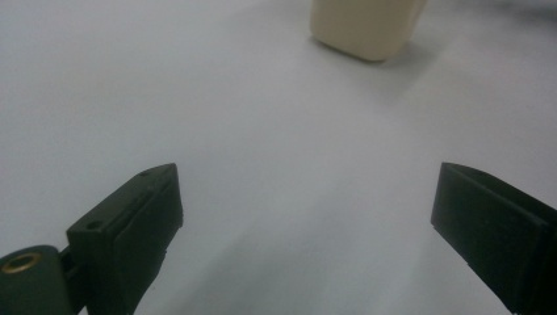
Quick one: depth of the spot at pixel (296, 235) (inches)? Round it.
Around 5in.
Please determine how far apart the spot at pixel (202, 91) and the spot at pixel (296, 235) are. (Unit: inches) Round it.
Straight line: 5in.
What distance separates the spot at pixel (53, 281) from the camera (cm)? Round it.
It's about 5cm away.
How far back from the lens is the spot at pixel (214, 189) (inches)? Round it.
6in from the camera.
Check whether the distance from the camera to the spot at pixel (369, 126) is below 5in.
nope
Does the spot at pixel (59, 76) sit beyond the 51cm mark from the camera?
nope
